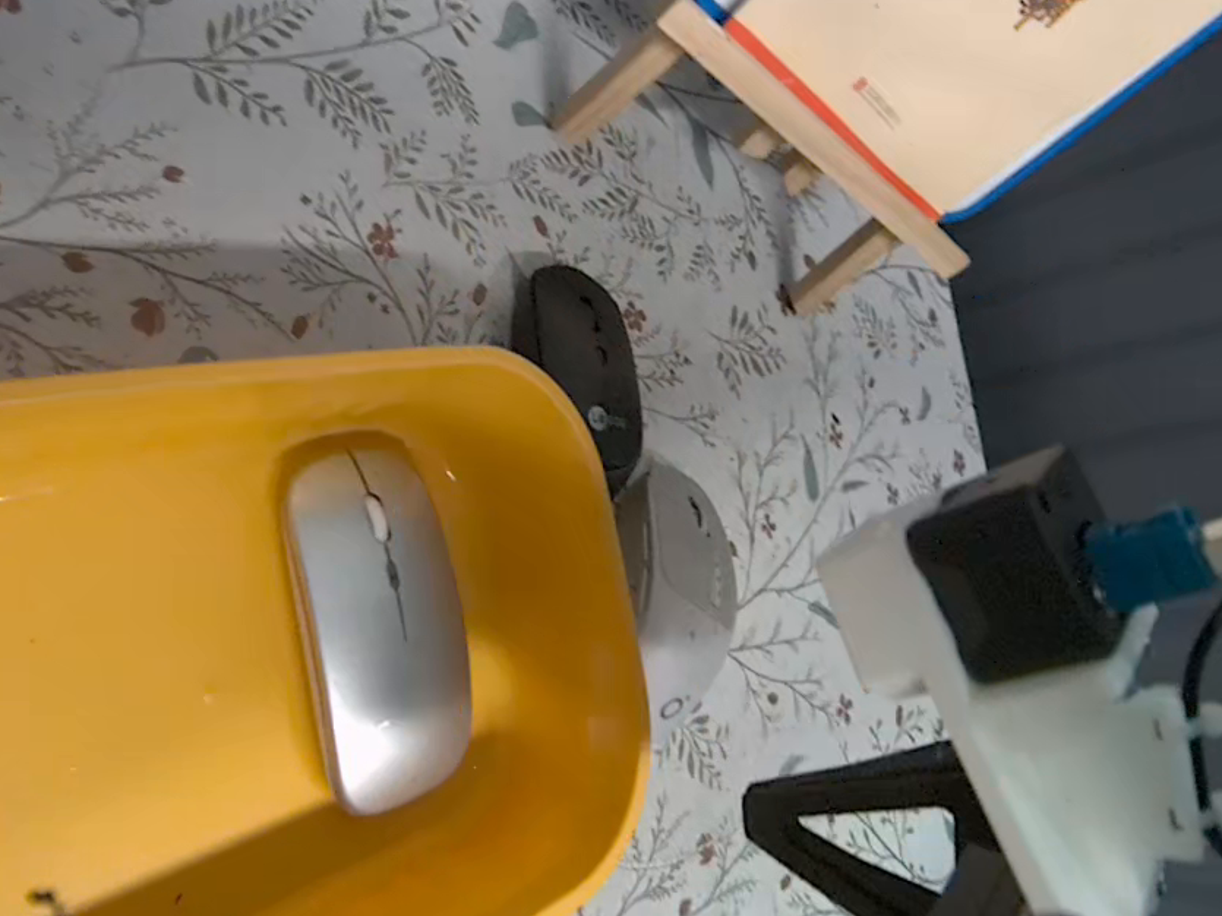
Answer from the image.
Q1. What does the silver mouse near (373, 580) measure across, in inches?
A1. 2.1 inches or so.

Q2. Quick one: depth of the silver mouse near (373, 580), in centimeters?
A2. Looks like 30.9 centimeters.

